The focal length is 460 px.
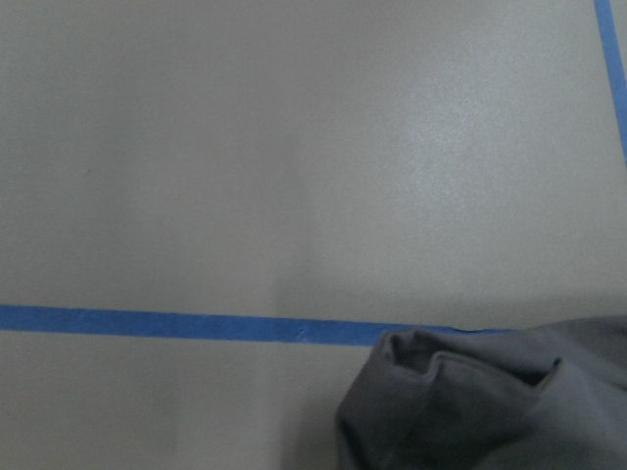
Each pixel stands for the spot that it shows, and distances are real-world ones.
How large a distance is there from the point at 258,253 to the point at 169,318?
45mm

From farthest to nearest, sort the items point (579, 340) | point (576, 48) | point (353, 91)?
point (576, 48), point (353, 91), point (579, 340)

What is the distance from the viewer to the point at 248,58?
0.23m

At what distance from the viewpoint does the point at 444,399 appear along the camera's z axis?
187 mm

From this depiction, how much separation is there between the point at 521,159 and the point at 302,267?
12.2cm

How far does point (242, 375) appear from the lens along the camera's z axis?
0.604 feet

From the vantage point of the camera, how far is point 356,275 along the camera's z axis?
200 millimetres

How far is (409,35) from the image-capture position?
23.9 centimetres

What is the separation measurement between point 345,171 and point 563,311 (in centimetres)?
11.7

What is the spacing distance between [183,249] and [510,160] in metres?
0.16

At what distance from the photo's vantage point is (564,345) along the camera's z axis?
0.20m

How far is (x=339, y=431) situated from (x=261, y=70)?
171mm

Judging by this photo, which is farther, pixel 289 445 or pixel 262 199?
pixel 262 199

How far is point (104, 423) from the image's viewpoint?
0.574ft

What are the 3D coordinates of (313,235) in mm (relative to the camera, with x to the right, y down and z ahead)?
(0, -1, 203)

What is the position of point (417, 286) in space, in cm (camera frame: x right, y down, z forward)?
(4.6, 2.2, 20.1)

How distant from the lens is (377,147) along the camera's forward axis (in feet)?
0.72

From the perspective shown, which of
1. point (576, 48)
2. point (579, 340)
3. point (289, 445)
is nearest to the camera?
point (289, 445)

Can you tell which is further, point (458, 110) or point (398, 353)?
point (458, 110)

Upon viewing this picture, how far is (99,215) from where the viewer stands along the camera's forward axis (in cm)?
19.8

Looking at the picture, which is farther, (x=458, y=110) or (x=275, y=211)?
(x=458, y=110)

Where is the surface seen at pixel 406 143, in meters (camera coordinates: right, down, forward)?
(0.045, -0.046, 0.221)

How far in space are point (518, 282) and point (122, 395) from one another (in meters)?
0.17
